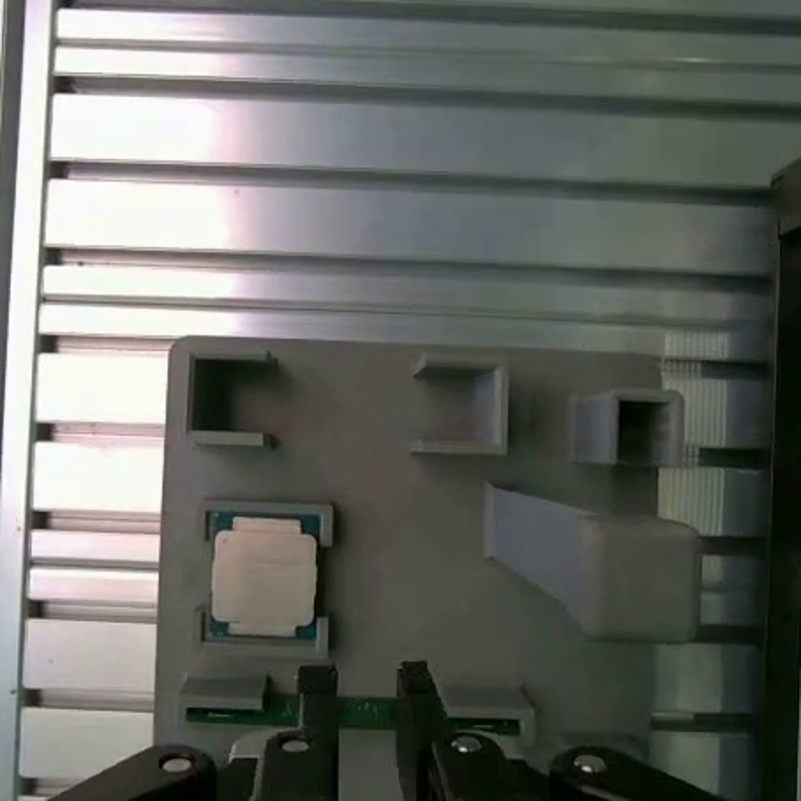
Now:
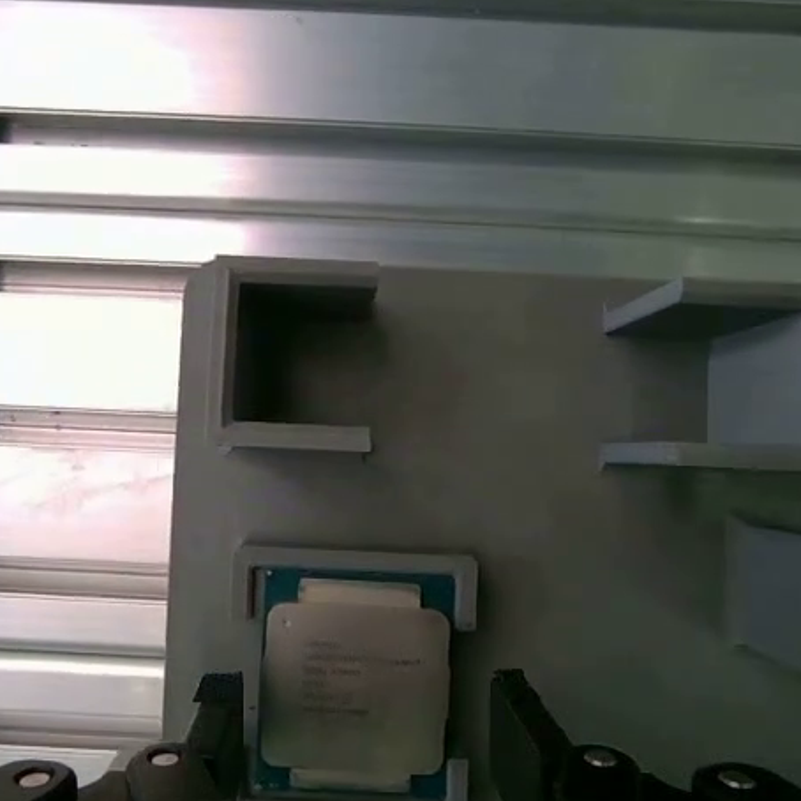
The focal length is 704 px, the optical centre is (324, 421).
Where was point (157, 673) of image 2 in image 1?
[154, 576]
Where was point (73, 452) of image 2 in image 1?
[103, 447]
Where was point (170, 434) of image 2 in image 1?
[159, 437]
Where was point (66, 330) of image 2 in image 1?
[99, 376]
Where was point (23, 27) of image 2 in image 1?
[72, 196]
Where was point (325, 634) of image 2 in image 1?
[247, 547]
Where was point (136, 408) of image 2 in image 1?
[139, 422]
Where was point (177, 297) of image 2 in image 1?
[164, 355]
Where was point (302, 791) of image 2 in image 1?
[235, 636]
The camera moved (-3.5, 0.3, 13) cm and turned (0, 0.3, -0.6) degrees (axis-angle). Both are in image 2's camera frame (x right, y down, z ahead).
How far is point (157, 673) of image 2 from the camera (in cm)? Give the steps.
Match in image 1: (154, 576)
Lens distortion: small
With the camera's turn undone = (154, 576) rotated by (0, -0.3, 0.6) degrees = (148, 574)
Parallax in y = 574 - 673 = -99 px
Pixels from centre = 574 - 421 = 153 px
Depth = (focal length × move down - pixels from centre × move ahead) / parallax = (704 × 0.3 - 153 × 13) / (-99) = (211.2 - 1989) / (-99) = -1777.8 / (-99) = 18.0 cm
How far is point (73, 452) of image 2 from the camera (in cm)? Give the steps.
Match in image 1: (103, 447)
Lens distortion: small
With the camera's turn undone = (103, 447) rotated by (0, -0.3, 0.6) degrees = (99, 445)
Parallax in x = 99 - 73 = 26 px
Pixels from centre = 99 - 324 = -225 px
Depth = (focal length × move right - pixels from centre × move ahead) / parallax = (704 × (-3.5) - (-225) × 13) / 26 = (-2464 - (-2925)) / 26 = 461 / 26 = 17.7 cm
